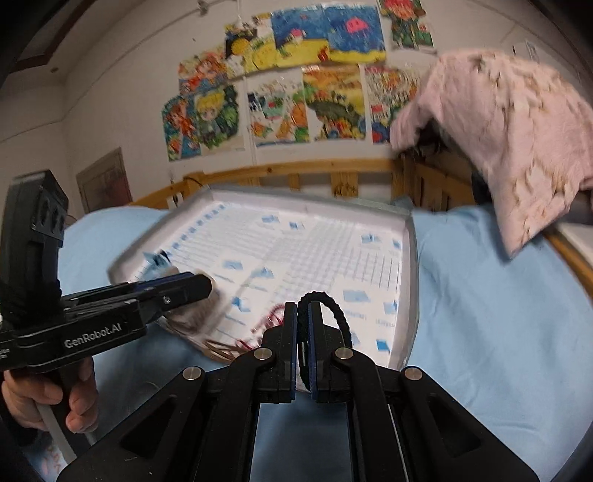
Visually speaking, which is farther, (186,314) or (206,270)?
(206,270)

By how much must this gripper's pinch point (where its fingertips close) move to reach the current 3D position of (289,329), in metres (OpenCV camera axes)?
(-0.005, -0.001, -0.032)

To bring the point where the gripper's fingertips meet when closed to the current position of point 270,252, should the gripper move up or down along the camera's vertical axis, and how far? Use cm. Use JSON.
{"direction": "up", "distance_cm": 3.4}

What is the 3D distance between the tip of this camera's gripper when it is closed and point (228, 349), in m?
0.091

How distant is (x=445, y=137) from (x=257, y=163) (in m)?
0.845

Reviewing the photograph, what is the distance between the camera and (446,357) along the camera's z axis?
132mm

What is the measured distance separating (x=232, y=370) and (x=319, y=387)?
3.0cm

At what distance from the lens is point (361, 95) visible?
794mm

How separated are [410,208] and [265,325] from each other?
2.780 feet

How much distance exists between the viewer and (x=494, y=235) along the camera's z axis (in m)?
0.210

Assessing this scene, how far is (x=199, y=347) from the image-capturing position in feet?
0.550

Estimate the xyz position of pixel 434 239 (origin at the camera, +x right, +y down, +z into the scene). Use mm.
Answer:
(167, -13, 244)

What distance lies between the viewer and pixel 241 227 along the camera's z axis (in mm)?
323

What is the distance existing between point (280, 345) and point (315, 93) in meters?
1.040

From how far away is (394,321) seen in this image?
7.60 inches

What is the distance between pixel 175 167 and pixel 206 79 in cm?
53.3

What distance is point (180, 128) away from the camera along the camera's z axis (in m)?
0.998

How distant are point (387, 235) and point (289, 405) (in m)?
0.238

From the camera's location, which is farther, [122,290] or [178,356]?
[178,356]

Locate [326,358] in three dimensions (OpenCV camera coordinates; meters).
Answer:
(0.011, 0.042, 0.080)

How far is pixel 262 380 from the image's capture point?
7.1cm

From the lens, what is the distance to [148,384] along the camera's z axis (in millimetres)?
152

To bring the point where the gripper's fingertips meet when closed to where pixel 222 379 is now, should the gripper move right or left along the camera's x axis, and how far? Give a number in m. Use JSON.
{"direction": "left", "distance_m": 0.028}

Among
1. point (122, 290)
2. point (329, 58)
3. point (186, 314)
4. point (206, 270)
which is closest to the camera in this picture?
point (122, 290)

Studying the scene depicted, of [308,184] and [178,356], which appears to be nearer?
[178,356]

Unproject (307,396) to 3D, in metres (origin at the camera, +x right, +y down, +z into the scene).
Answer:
(0.007, 0.111, 0.147)

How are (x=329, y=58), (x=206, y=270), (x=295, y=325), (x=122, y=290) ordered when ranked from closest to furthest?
1. (x=295, y=325)
2. (x=122, y=290)
3. (x=206, y=270)
4. (x=329, y=58)
